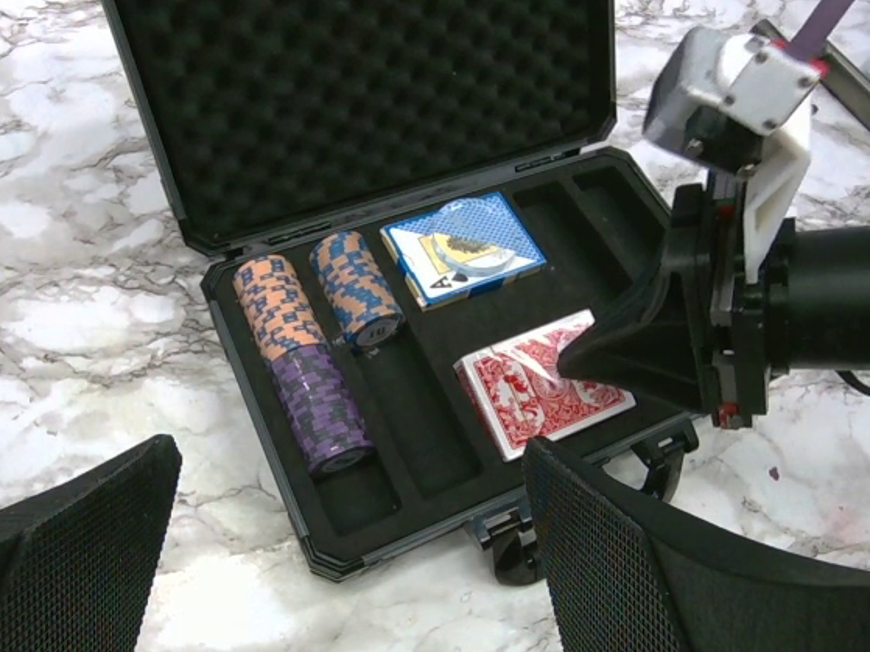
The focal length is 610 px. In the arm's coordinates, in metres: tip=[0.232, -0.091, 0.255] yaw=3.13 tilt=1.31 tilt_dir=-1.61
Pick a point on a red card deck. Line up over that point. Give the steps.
Red card deck: pixel (519, 392)
Spot straight below the gripper: (330, 561)
Offset right in the picture: about 0.109 m
Offset up in the picture: about 0.096 m
Picture right, in the arm's axes = (cos(yaw), sin(yaw)) = (cos(3.13), sin(3.13)) = (-1.000, 0.012)
Picture up, in the arm's axes = (-sin(yaw), cos(yaw)) = (-0.012, -1.000)
Move = offset right * picture right + offset up * picture up = 0.109 * (-1.000, 0.012) + 0.096 * (-0.012, -1.000) = (-0.110, -0.095) m
Target = tip + move = (0.232, -0.091) + (-0.110, -0.095) = (0.122, -0.186) m
Distance to move = sqrt((-0.110)^2 + (-0.095)^2) = 0.145 m
Lined up already (within 0.02 m)? 0.145 >= 0.02, so no
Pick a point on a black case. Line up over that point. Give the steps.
Black case: pixel (307, 115)
Spot straight below the gripper: (330, 561)
Offset right in the picture: about -0.024 m
Offset up in the picture: about 0.277 m
Picture right, in the arm's axes = (cos(yaw), sin(yaw)) = (cos(3.13), sin(3.13)) = (-1.000, 0.012)
Picture up, in the arm's axes = (-sin(yaw), cos(yaw)) = (-0.012, -1.000)
Move = offset right * picture right + offset up * picture up = -0.024 * (-1.000, 0.012) + 0.277 * (-0.012, -1.000) = (0.021, -0.277) m
Target = tip + move = (0.232, -0.091) + (0.021, -0.277) = (0.253, -0.368) m
Distance to move = sqrt(0.021^2 + (-0.277)^2) = 0.278 m
Lined up already (within 0.02 m)? 0.278 >= 0.02, so no
